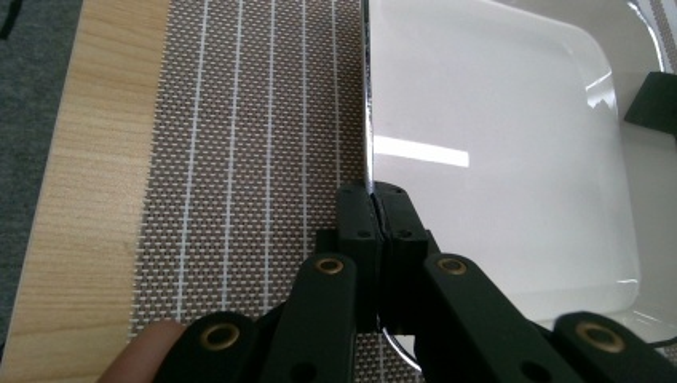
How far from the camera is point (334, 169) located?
128 mm

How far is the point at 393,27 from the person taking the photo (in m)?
0.144

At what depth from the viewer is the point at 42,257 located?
0.317ft

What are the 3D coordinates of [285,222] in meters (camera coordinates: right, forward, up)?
(-0.018, 0.118, -0.010)

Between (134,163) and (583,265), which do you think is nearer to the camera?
(134,163)

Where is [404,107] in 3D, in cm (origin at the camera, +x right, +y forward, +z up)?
(2.5, 13.3, 3.2)

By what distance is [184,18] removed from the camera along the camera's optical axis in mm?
127

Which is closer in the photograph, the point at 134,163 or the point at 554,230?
the point at 134,163

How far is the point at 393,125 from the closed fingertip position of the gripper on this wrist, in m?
0.037

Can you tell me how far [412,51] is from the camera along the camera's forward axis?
0.472 feet

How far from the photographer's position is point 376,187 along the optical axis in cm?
9.9

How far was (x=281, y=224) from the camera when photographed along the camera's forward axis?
0.118m

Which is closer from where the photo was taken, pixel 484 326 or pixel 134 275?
pixel 484 326

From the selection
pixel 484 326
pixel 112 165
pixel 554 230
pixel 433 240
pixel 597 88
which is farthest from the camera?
pixel 597 88

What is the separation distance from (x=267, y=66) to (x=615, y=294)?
0.173 metres

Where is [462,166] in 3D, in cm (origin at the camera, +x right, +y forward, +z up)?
(5.0, 13.9, 1.0)

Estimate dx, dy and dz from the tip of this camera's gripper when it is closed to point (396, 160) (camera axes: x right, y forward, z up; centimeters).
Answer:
(1.1, 1.1, 1.9)

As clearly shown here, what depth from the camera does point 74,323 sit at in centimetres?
9.5

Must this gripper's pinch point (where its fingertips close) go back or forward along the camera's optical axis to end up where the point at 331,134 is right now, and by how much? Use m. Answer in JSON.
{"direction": "forward", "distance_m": 0.018}

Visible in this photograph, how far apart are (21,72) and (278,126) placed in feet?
2.802

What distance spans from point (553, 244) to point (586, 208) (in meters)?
0.032

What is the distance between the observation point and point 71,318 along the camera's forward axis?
0.095 meters

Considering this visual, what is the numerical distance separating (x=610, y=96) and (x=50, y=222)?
241mm

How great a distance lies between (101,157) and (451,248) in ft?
0.387

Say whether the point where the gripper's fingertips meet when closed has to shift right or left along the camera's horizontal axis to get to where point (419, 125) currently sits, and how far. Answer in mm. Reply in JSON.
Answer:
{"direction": "right", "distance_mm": 22}

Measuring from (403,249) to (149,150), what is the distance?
0.087 metres

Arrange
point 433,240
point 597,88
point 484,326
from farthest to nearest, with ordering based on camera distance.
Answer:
1. point 597,88
2. point 433,240
3. point 484,326
